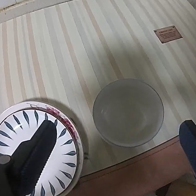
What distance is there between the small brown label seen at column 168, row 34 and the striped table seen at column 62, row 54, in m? 0.302 metres.
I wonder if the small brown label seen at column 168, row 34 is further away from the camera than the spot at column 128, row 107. Yes.
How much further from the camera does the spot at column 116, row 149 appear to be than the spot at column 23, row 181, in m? 0.297 metres.
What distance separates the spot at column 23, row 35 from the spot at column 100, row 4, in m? 0.254 metres.
